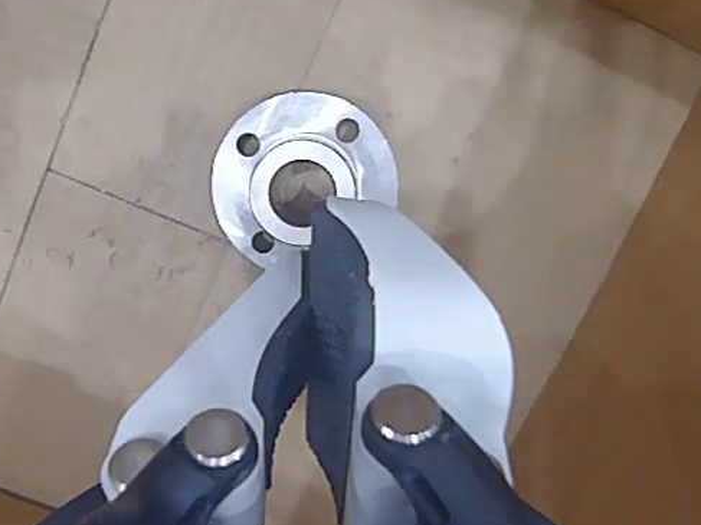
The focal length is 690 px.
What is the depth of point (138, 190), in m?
0.215
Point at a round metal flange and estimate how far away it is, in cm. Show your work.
Pixel: (252, 171)
Edge pixels: (213, 210), (377, 128)
Size in pixels = √((377 − 213)² + (210 − 128)²) = 183 px
Actual size ≈ 5.4 cm
Depth = focal length × actual size / size in pixels = 690 × 5.4 / 183 = 20.4 cm
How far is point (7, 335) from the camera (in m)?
0.224
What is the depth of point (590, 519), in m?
0.180
